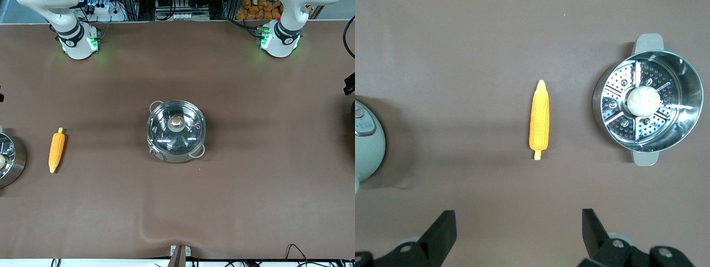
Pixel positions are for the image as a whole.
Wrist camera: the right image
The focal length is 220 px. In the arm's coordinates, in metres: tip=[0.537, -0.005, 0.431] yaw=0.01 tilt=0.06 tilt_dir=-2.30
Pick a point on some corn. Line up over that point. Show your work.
Corn: pixel (541, 121)
Going straight down, the gripper lands at: (534, 132)
Offset right in the picture ~ 0.018 m
Offset up in the picture ~ 0.029 m
Picture right, in the arm's axes = (cos(yaw), sin(yaw)) = (cos(0.01), sin(0.01)) = (1.000, 0.010)
Picture up, in the arm's axes = (-sin(yaw), cos(yaw)) = (-0.010, 1.000)
Move = offset right * picture right + offset up * picture up = 0.018 * (1.000, 0.010) + 0.029 * (-0.010, 1.000) = (0.018, 0.029) m
Goal = tip + move = (0.537, -0.005) + (0.018, 0.029) = (0.555, 0.024) m
Distance to move = sqrt(0.018**2 + 0.029**2) = 0.034 m
Lined up before the move (within 0.02 m)? 0.034 >= 0.02, so no
